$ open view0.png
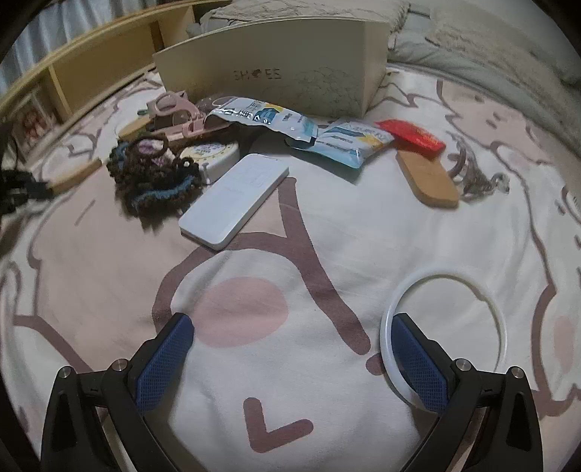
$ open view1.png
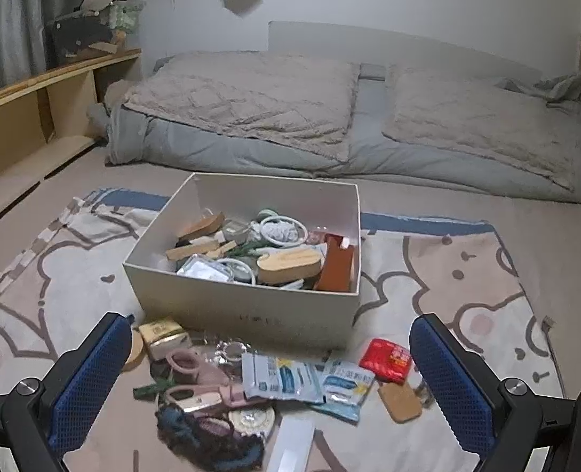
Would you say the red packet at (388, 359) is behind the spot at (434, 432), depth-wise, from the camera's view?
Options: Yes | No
Yes
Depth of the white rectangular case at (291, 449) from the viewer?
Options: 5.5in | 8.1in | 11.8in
11.8in
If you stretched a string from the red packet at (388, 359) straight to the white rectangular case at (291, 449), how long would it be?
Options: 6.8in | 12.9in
6.8in
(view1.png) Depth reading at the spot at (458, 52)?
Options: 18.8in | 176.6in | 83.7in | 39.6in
39.6in
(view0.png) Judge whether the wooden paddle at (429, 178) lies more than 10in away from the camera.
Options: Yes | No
No
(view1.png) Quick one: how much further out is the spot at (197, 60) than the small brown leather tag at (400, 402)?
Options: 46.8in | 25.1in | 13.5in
25.1in
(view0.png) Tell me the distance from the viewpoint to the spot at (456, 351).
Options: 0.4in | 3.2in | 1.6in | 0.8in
3.2in
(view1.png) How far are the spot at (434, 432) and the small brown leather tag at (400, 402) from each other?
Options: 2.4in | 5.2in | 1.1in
2.4in
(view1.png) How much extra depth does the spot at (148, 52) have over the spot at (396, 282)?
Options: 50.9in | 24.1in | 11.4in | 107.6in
24.1in
